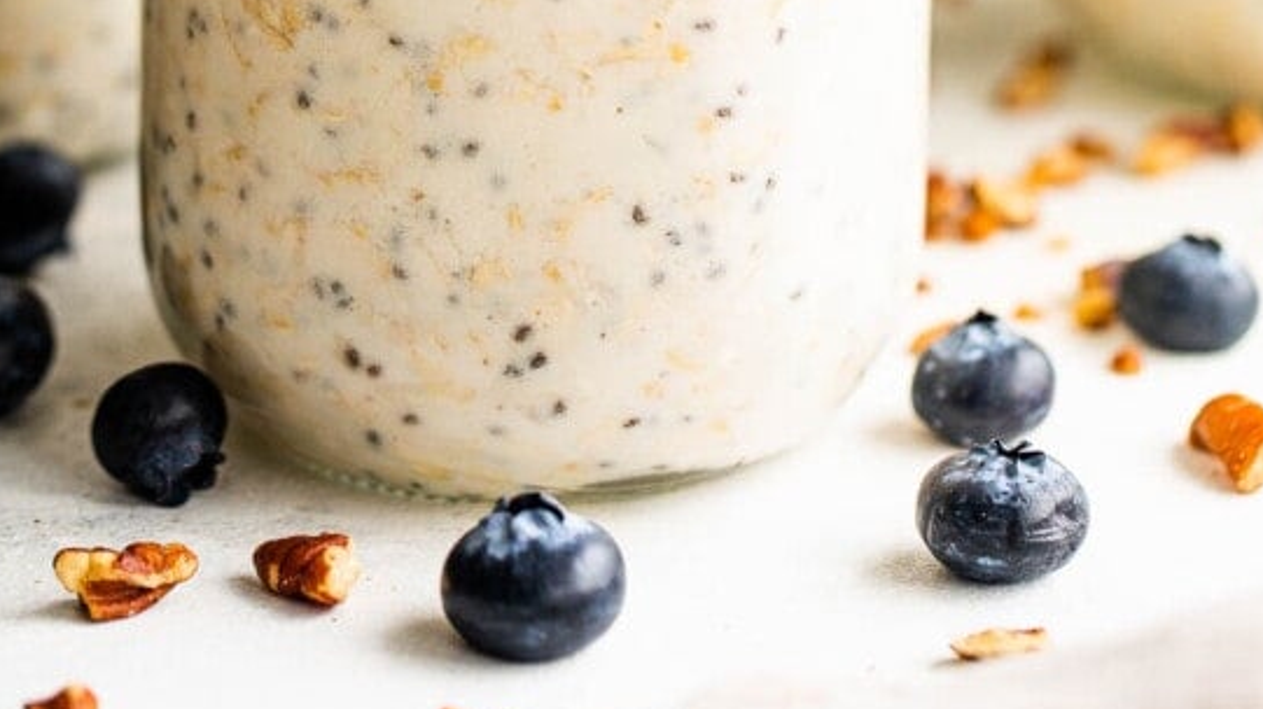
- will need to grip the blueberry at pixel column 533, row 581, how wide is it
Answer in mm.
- 19 mm
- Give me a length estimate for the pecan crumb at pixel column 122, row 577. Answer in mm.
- 14 mm
